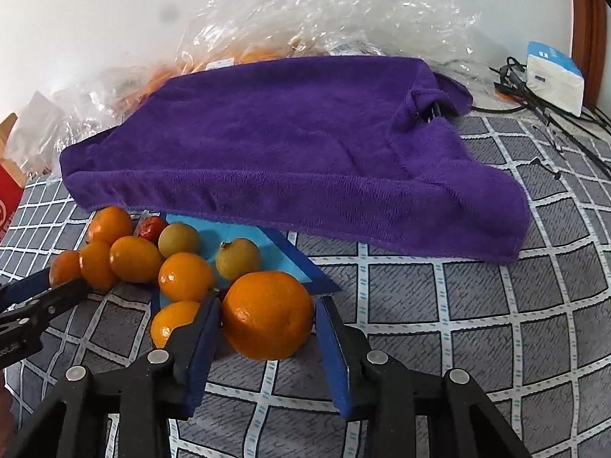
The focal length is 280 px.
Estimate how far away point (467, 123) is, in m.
0.191
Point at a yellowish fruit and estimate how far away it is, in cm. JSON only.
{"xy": [177, 237], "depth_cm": 17.1}
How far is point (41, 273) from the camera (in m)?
0.190
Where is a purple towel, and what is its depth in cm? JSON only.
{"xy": [323, 146], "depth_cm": 20.3}
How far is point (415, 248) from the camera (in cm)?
13.8
